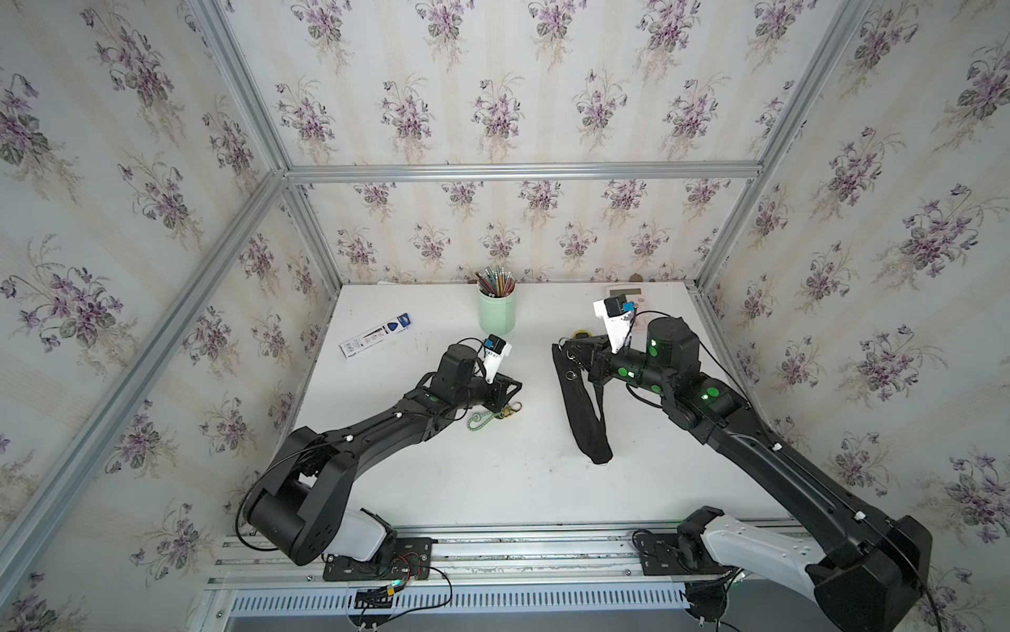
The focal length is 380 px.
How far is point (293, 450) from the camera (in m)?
0.454
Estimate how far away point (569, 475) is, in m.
0.855
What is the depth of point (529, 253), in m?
1.193
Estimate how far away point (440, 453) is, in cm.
89.5
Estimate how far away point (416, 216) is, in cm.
109.2
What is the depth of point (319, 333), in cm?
116.6
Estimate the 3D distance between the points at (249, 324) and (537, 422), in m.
0.709
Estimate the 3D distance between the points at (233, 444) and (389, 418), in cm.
49.0
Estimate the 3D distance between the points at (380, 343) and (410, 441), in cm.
54.4
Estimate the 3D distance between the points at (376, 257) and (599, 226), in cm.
68.7
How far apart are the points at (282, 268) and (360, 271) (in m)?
0.274
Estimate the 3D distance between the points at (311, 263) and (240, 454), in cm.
55.3
